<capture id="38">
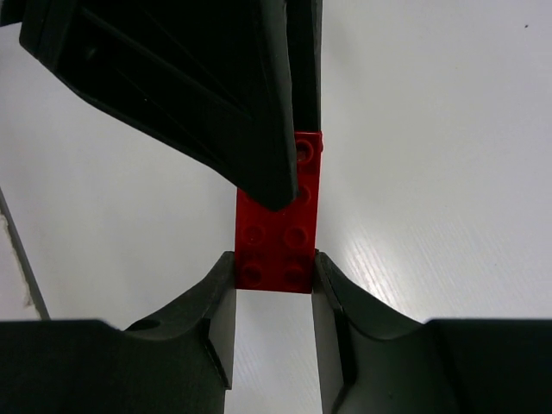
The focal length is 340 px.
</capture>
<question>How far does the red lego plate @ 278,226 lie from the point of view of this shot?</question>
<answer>~12.9 cm</answer>
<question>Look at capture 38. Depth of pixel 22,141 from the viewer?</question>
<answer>~36.8 cm</answer>
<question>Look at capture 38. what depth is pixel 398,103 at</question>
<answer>~31.7 cm</answer>
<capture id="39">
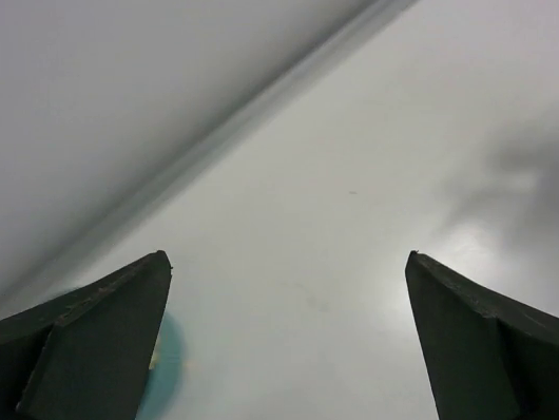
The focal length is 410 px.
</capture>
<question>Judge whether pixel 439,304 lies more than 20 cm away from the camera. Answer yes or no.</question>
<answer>No</answer>
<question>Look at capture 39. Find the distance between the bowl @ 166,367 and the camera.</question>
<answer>~43.5 cm</answer>
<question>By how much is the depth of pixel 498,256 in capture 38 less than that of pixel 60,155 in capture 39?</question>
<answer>17.7 cm</answer>
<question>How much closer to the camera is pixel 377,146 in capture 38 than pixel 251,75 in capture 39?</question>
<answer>25.6 cm</answer>
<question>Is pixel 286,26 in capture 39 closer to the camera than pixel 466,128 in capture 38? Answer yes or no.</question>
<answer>No</answer>
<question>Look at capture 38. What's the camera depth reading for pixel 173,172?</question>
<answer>~34.1 cm</answer>
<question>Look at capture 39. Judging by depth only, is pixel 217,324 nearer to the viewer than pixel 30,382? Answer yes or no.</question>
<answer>No</answer>
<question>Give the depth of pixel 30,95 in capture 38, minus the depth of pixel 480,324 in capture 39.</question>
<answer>28.6 cm</answer>
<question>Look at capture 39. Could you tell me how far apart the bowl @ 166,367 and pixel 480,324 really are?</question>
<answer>~40.9 cm</answer>
